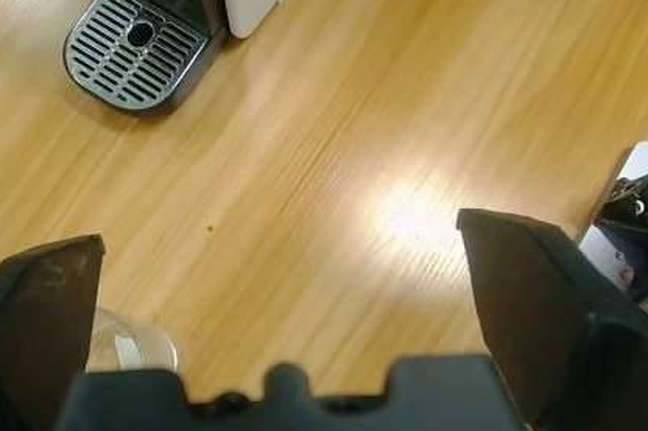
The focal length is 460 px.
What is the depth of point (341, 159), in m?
0.328
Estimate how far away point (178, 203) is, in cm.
32.5
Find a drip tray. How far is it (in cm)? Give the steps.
Position in the image: (131, 53)
Edges: (79, 24), (188, 87)
Apparent size = √((188 − 79)² + (87 − 24)²) = 126 px
Actual size ≈ 8.6 cm
Distance from the camera = focal length × actual size / apparent size = 460 × 8.6 / 126 = 31.4 cm
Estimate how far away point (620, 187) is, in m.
0.305
